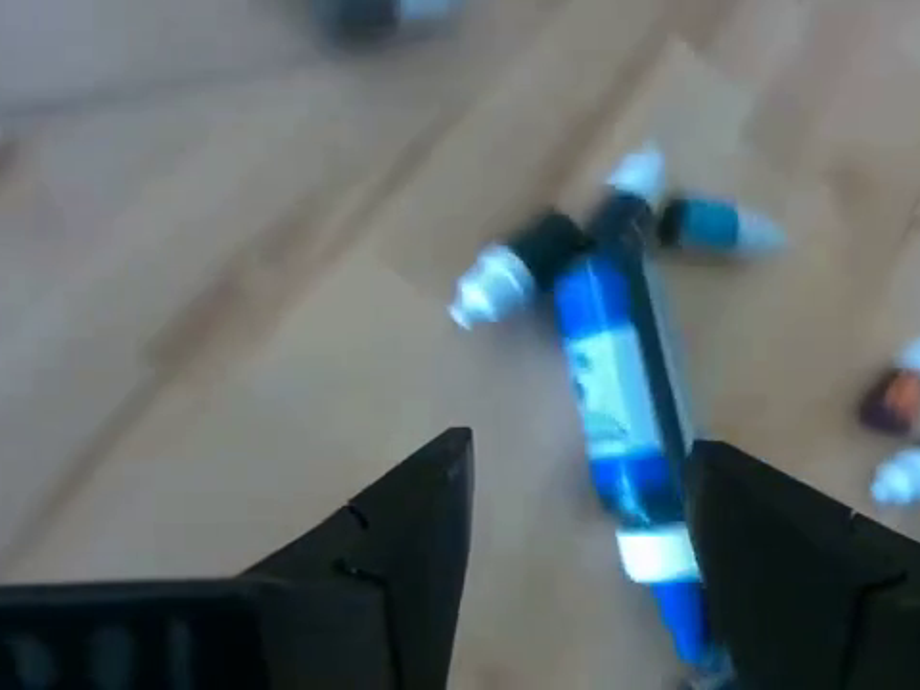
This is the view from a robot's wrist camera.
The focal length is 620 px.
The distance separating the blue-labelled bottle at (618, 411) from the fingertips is 6.9 cm.
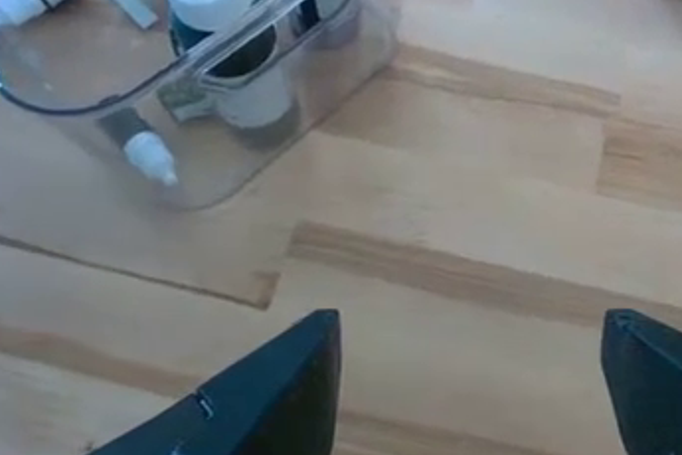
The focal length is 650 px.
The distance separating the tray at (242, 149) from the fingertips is 22.0 cm.
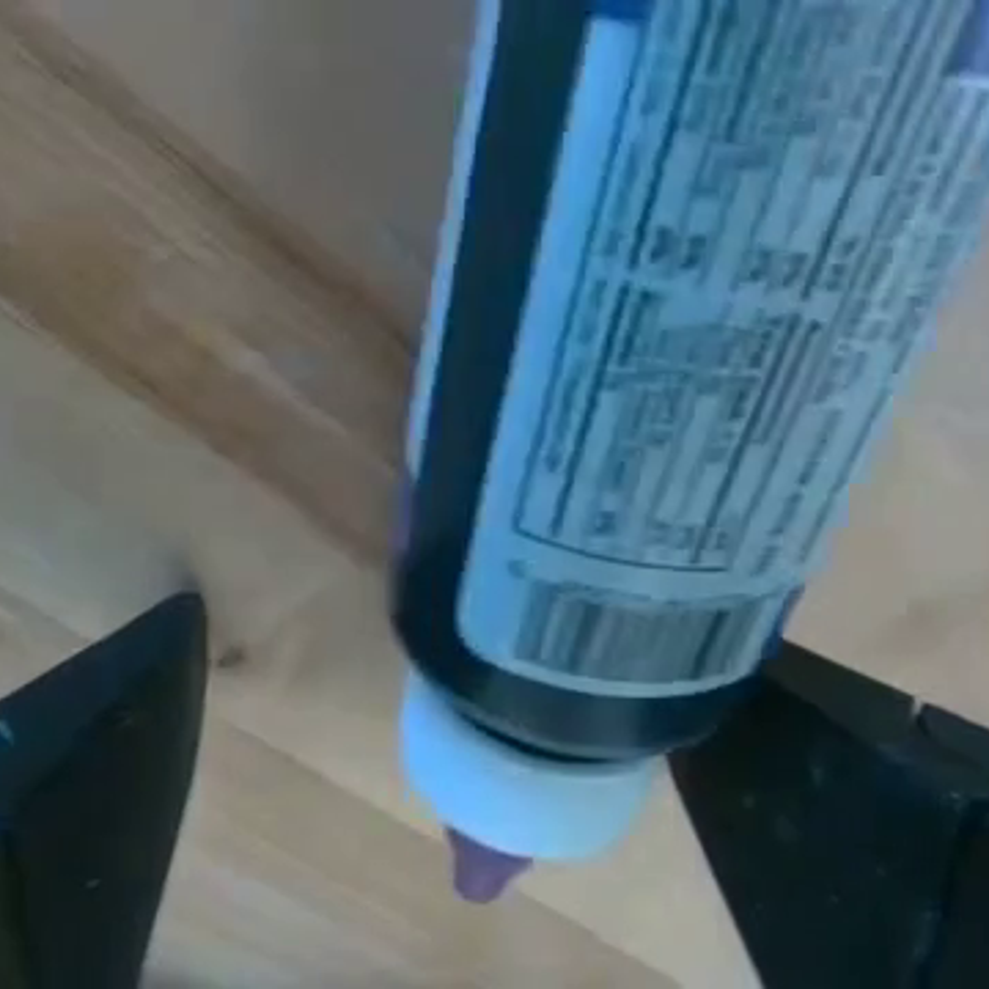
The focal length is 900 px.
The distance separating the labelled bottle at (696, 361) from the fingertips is 6.1 cm.
